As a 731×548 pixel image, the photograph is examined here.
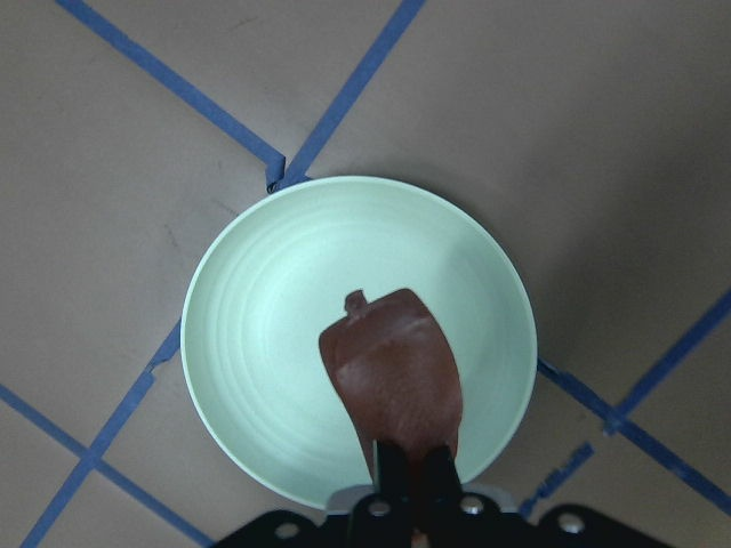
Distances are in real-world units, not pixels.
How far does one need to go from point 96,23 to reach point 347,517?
33.3 cm

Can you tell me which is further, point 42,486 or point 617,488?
point 42,486

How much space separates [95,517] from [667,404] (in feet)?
1.358

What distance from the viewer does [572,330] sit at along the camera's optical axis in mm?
333

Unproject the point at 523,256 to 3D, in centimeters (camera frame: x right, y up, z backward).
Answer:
(9.5, 1.0, -32.7)

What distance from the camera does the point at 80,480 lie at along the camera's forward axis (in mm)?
388

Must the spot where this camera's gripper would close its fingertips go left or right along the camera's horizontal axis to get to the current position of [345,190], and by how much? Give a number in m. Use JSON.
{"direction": "left", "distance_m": 0.026}

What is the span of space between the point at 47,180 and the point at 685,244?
405 mm

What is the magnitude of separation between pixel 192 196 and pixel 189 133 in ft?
0.131

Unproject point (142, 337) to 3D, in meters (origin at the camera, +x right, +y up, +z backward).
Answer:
(-0.157, -0.044, -0.363)

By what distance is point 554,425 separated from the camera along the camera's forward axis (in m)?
0.346

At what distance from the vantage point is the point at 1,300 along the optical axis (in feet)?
1.210

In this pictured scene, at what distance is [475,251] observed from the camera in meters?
0.304

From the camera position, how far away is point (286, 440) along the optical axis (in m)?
0.338

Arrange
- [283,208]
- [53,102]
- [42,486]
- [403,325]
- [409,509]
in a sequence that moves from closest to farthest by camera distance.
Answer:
[409,509]
[403,325]
[283,208]
[53,102]
[42,486]

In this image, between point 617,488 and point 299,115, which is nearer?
point 299,115

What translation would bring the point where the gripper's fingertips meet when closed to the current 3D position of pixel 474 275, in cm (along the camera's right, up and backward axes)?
(4.9, 5.7, -15.1)

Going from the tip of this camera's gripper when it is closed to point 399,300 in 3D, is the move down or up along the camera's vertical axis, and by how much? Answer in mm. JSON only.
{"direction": "up", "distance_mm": 50}

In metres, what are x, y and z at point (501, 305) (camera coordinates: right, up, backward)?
(0.076, -0.019, -0.305)

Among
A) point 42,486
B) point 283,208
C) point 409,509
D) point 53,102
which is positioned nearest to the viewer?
point 409,509

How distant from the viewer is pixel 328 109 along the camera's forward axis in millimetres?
317

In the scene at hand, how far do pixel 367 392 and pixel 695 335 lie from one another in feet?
0.891

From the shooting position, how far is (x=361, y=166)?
1.058 feet

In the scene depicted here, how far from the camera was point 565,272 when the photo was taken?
1.070 ft

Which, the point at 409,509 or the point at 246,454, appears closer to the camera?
the point at 409,509

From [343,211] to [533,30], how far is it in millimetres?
150

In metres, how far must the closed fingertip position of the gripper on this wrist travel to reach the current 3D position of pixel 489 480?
0.224
